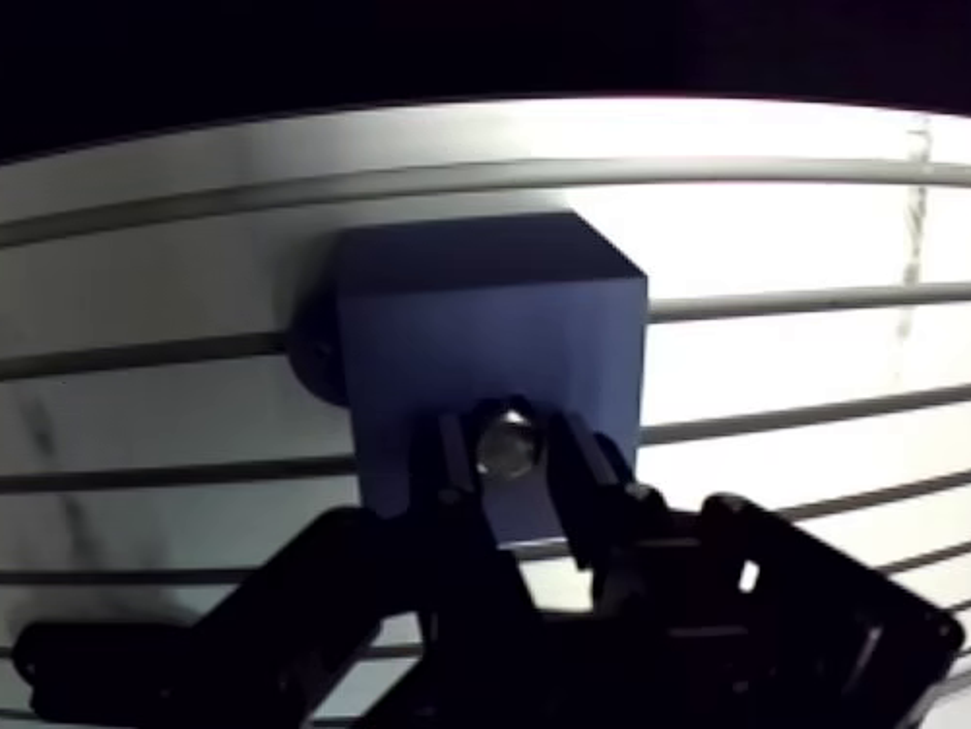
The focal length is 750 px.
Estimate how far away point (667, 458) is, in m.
0.271
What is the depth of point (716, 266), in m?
0.238
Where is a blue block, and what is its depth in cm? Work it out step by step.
Pixel: (491, 303)
Edge pixels: (346, 375), (643, 344)
Apparent size = √((643 − 346)² + (375 − 344)²) = 299 px
Actual size ≈ 7.3 cm
Distance = focal length × actual size ÷ apparent size = 750 × 7.3 ÷ 299 = 18.3 cm
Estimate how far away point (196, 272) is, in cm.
23.8
